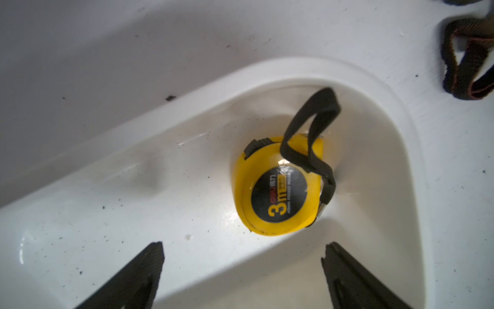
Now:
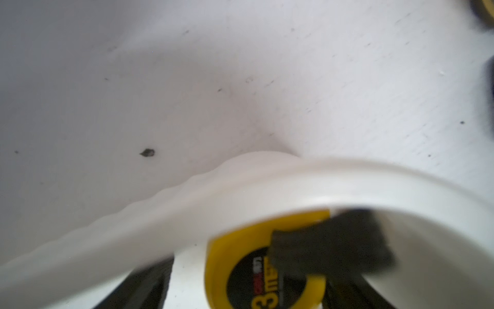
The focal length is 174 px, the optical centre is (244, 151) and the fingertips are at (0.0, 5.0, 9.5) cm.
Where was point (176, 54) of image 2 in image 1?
[193, 15]
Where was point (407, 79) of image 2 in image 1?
[375, 39]
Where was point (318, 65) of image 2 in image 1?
[306, 26]
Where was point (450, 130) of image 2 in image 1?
[407, 82]
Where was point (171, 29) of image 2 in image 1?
out of view
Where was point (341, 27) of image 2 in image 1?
out of view
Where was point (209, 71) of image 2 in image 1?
[219, 30]
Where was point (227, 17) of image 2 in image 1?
out of view
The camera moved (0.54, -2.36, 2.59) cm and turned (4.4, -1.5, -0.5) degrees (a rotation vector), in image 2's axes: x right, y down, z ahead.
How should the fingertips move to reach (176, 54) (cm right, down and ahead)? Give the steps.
Match in image 1: (193, 15)
Lens distortion: small
Without the rotation = (193, 15) rotated by (-4.4, 1.5, 0.5) degrees = (202, 36)
Parallax in x = 202 − 176 = 26 px
Pixels from centre = 202 − 244 = -42 px
Depth = (focal length × move right − pixels from centre × move ahead) / parallax = (174 × 0.54 − (-42) × 2.59) / 26 = (93.96 − (-108.78)) / 26 = 202.74 / 26 = 7.8 cm
Right of the camera ≈ -3.1 cm
Down from the camera ≈ -4.1 cm
From the fingertips = (right, down, depth) − fingertips = (-3.1, -4.1, 7.8) − (0.0, 5.0, 9.5) = (-3.1, -9.1, -1.7) cm
Would closing now pinch that exact spot? no
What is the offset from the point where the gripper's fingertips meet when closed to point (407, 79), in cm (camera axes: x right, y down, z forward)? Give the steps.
Match in image 1: (375, 39)
Lens distortion: small
Without the rotation = (375, 39) rotated by (-4.4, 1.5, 0.5) degrees = (377, 56)
Parallax in x = 377 − 407 = -30 px
Pixels from centre = 377 − 244 = 133 px
Depth = (focal length × move right − pixels from centre × move ahead) / parallax = (174 × 0.54 − 133 × 2.59) / (-30) = (93.96 − 344.47) / (-30) = -250.51 / (-30) = 8.4 cm
Right of the camera ≈ 7.9 cm
Down from the camera ≈ -3.2 cm
From the fingertips = (right, down, depth) − fingertips = (7.9, -3.2, 8.4) − (0.0, 5.0, 9.5) = (7.9, -8.2, -1.1) cm
Would closing now pinch that exact spot? no
